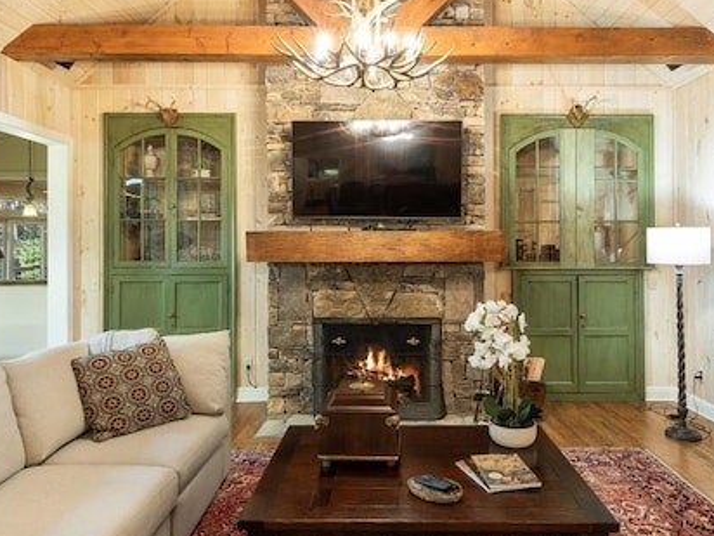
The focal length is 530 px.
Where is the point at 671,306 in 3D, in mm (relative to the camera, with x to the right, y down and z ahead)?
(2851, 340, 4908)

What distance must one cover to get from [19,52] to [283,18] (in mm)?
2039

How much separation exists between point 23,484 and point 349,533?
4.22 feet

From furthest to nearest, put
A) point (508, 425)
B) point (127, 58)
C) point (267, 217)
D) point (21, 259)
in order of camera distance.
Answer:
point (21, 259) → point (267, 217) → point (127, 58) → point (508, 425)

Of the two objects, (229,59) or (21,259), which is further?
(21,259)

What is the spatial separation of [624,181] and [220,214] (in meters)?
3.75

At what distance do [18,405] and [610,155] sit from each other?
16.1 ft

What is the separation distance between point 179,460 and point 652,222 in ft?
14.7

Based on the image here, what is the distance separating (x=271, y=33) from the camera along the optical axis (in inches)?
151

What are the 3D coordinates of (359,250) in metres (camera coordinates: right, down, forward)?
(0.02, -0.14, 4.17)

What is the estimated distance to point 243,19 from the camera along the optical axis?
4774 mm

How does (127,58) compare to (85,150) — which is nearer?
(127,58)

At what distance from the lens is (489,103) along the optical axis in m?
4.82

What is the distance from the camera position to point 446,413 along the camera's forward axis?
4.39 meters

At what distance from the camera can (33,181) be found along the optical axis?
6.04 metres

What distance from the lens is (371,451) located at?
2142mm

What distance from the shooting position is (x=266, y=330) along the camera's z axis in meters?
4.89

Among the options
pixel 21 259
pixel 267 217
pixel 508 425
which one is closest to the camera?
pixel 508 425

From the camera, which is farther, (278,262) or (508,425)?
(278,262)

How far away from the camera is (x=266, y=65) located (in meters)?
4.68

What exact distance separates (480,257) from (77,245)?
3631 mm

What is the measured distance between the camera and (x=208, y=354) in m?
2.92

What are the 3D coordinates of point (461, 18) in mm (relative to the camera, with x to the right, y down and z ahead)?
(882, -2115, 4426)
